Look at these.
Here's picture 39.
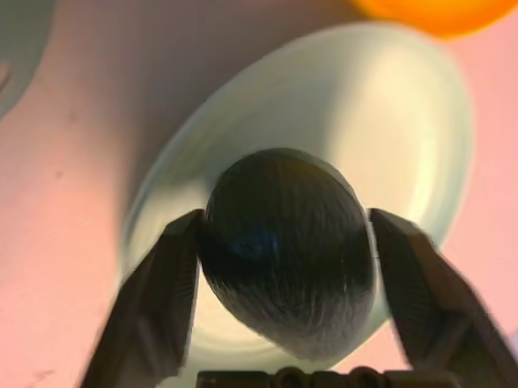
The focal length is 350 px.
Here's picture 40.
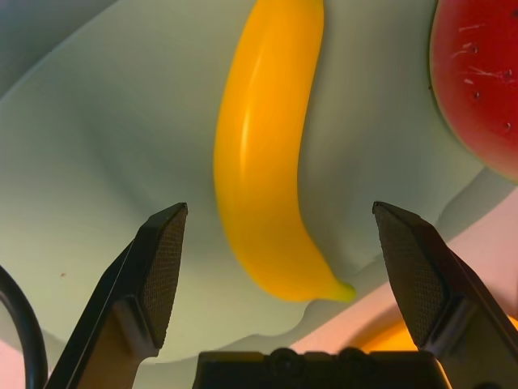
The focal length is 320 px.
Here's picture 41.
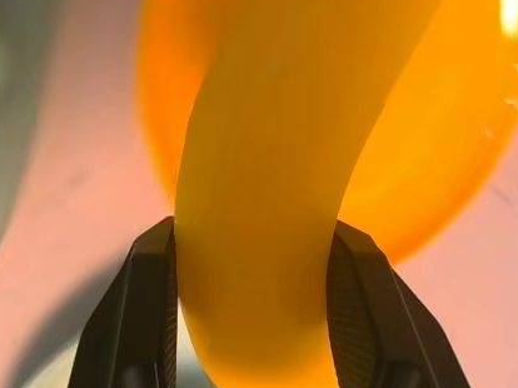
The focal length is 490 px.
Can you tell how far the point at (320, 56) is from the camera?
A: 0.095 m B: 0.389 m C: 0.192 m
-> A: 0.095 m
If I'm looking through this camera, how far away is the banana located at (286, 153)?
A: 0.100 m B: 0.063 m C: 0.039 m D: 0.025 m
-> A: 0.100 m
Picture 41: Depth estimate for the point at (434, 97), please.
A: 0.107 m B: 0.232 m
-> B: 0.232 m
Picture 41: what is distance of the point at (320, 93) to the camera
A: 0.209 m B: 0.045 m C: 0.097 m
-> C: 0.097 m
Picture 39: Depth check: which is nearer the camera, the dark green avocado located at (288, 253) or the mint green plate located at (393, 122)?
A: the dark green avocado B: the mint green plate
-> A: the dark green avocado
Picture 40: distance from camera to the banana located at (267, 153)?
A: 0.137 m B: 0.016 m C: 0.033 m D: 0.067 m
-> A: 0.137 m
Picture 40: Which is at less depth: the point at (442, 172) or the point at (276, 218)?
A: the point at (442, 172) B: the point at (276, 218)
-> B: the point at (276, 218)
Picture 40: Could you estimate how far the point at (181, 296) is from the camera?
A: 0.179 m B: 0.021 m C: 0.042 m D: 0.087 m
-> A: 0.179 m
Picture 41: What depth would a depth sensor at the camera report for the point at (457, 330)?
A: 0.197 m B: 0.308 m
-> B: 0.308 m
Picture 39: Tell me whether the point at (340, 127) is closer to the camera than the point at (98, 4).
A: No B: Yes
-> A: No
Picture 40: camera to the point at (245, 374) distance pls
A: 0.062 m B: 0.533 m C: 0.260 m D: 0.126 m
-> A: 0.062 m
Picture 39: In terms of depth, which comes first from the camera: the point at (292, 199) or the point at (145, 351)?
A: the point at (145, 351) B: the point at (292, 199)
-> A: the point at (145, 351)
